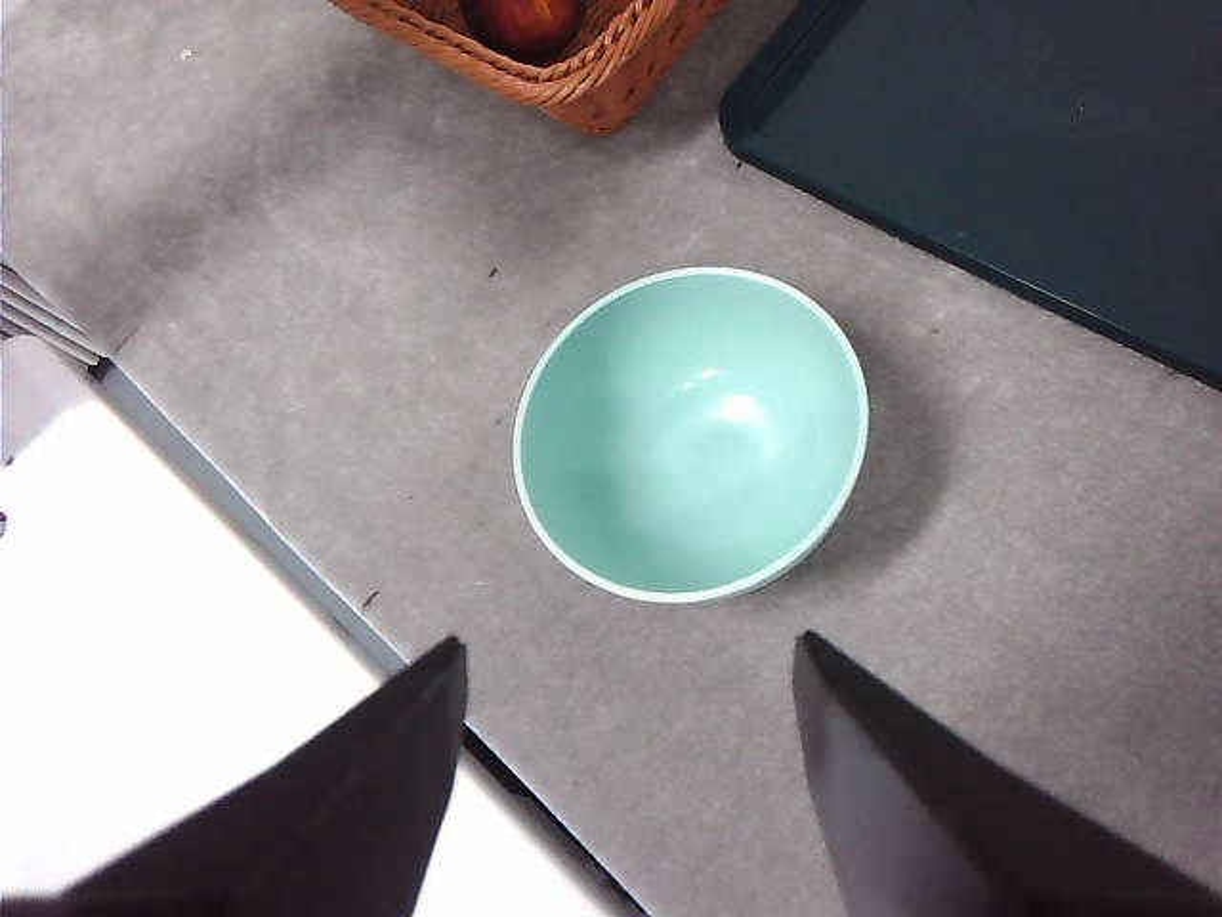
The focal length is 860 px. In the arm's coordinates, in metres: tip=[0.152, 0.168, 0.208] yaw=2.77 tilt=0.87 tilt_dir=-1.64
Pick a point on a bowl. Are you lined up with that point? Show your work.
Bowl: pixel (692, 432)
Going straight down, the gripper lands at: (817, 781)
Offset right in the picture ≈ -0.035 m
Offset up in the picture ≈ 0.127 m
Picture right, in the arm's axes = (cos(yaw), sin(yaw)) = (cos(2.77), sin(2.77)) = (-0.932, 0.363)
Picture up, in the arm's axes = (-sin(yaw), cos(yaw)) = (-0.363, -0.932)
Move = offset right · picture right + offset up · picture up = -0.035 · (-0.932, 0.363) + 0.127 · (-0.363, -0.932) = (-0.013, -0.131) m
Goal = tip + move = (0.152, 0.168) + (-0.013, -0.131) = (0.139, 0.037) m
Distance to move = √((-0.013)² + (-0.131)²) = 0.132 m
Lined up (within 0.02 m)? 0.132 ≥ 0.02, so no
